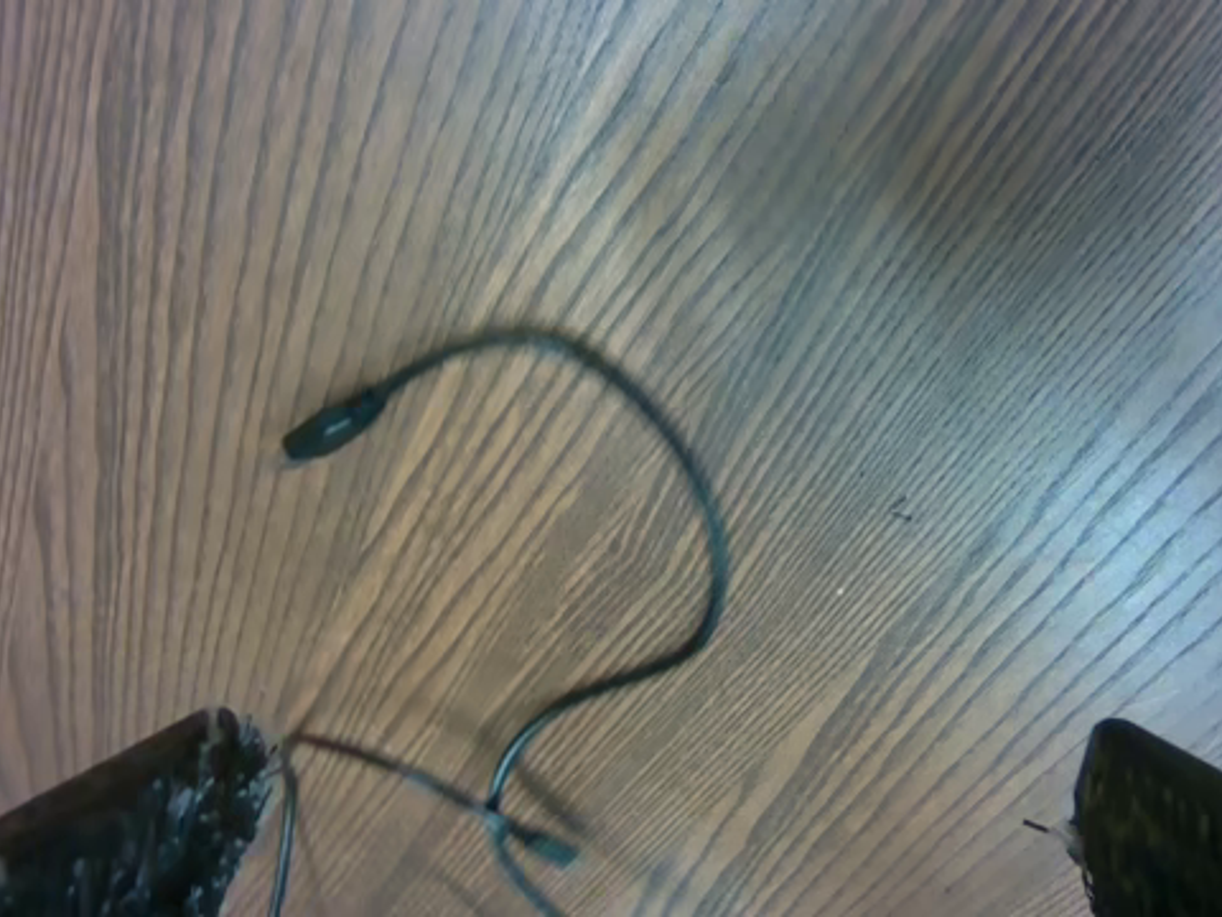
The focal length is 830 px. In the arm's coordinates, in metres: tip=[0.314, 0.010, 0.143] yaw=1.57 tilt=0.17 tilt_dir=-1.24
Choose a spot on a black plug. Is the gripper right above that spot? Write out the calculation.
Black plug: at (327, 431)
Spot straight below the gripper: (772, 325)
Gap right in the image ≈ -0.145 m
Gap up in the image ≈ -0.045 m
Image right, in the arm's axes = (cos(yaw), sin(yaw)) = (cos(1.57), sin(1.57)) = (0.001, 1.000)
Image up, in the arm's axes = (-sin(yaw), cos(yaw)) = (-1.000, 0.001)
Move = gap right × image right + gap up × image up = -0.145 × (0.001, 1.000) + (-0.045) × (-1.000, 0.001) = (0.045, -0.145) m
Target = tip + move = (0.314, 0.010) + (0.045, -0.145) = (0.359, -0.135) m
Length of the move = √(0.045² + (-0.145)²) = 0.152 m
Lined up (within 0.02 m)? 0.152 ≥ 0.02, so no
